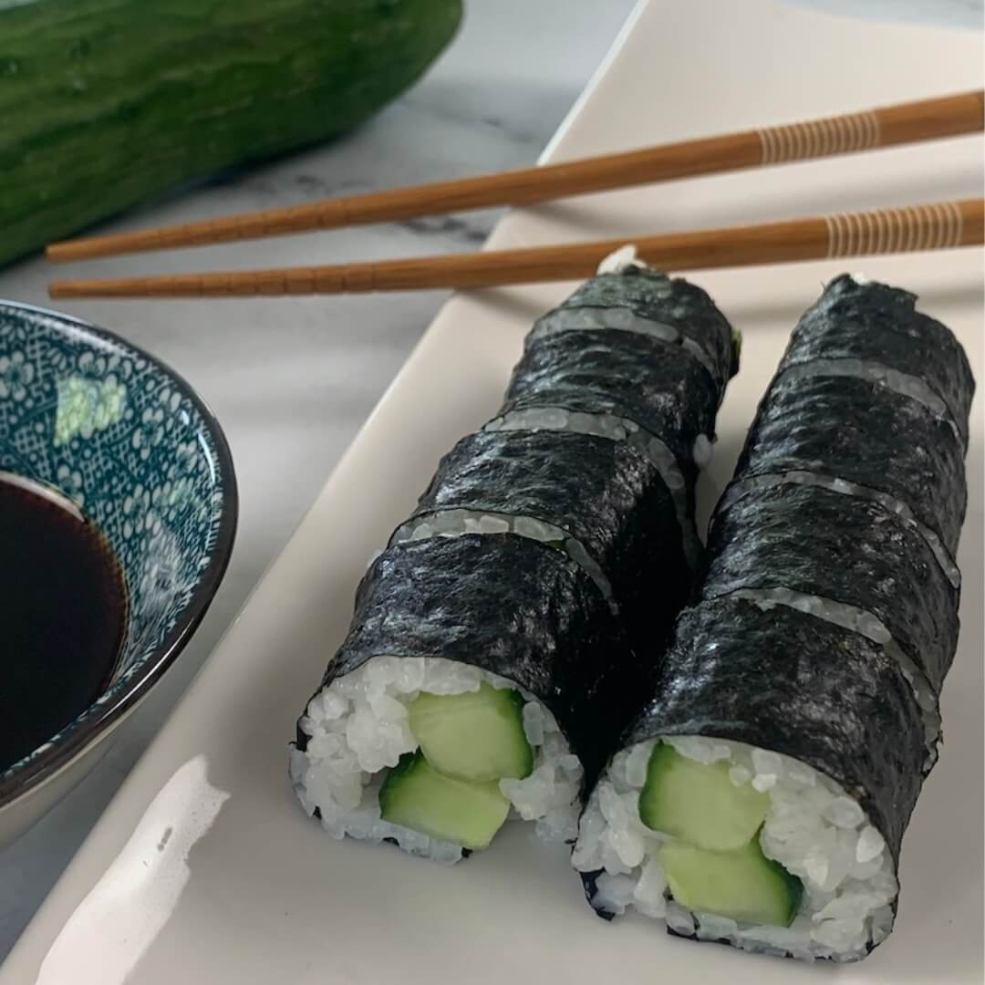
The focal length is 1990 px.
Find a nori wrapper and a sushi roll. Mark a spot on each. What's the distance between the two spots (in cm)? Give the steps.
Nori wrapper: at (829, 558), depth: about 22.4 cm
Sushi roll: at (803, 651), depth: about 21.2 cm
Gap across the image: about 1.1 cm
Depth gap = 22.4 - 21.2 = 1.2 cm
Distance = sqrt(gap across the image^2 + depth gap^2) = sqrt(1.1^2 + 1.2^2) = 1.6 cm
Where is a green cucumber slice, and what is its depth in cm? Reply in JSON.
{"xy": [731, 884], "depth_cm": 21.0}
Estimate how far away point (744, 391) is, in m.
0.294
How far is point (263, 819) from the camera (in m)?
0.223
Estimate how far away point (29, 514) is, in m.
0.257
